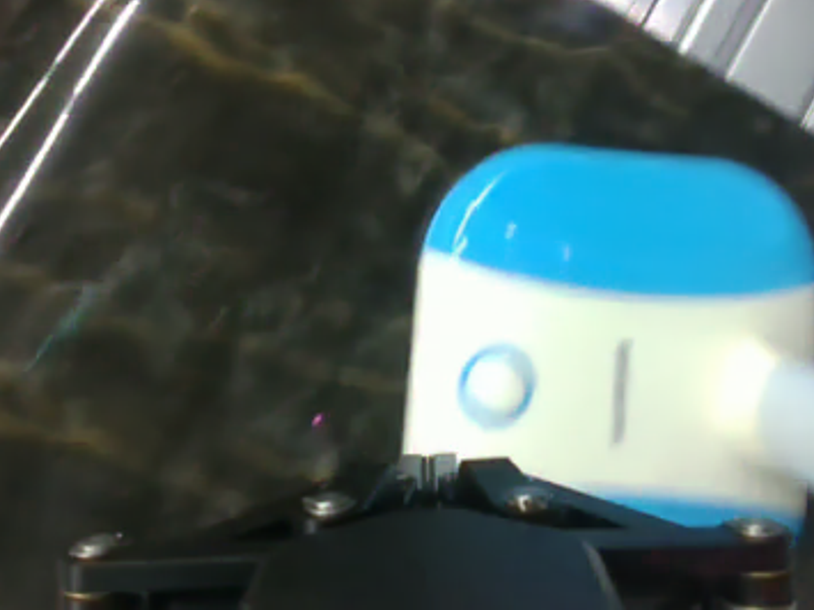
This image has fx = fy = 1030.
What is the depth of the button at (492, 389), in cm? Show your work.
Real size ≈ 2.9 cm
Opposite edges: (469, 413), (526, 356)
Size in pixels = sqrt((526 - 469)^2 + (413 - 356)^2) = 81 px
Depth = focal length * real size / size in pixels = 1030 * 2.9 / 81 = 36.9 cm
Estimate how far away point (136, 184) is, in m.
0.382
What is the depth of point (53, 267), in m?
0.376
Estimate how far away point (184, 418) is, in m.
0.384
